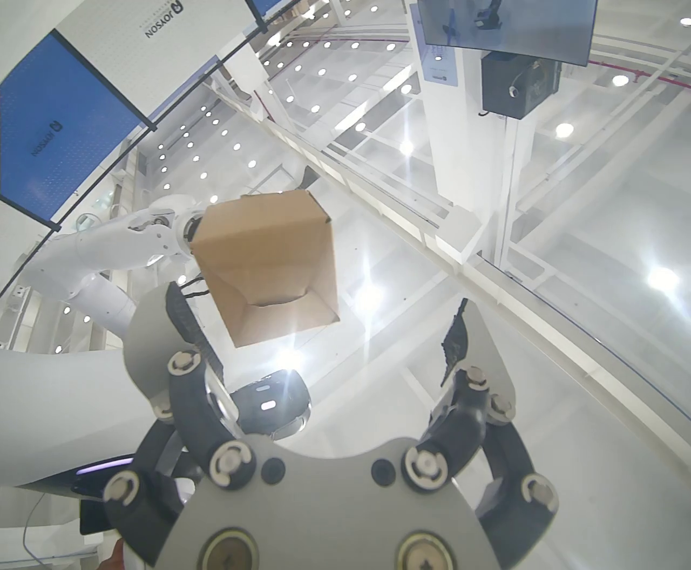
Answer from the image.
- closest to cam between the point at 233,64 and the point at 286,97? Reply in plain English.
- The nearer one is the point at 233,64.
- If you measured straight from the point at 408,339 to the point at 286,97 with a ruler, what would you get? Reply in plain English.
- They're about 25.1 feet apart.
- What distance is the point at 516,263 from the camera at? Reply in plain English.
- Estimated at 16.4 feet.
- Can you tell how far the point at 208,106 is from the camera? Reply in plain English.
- About 24.9 feet.
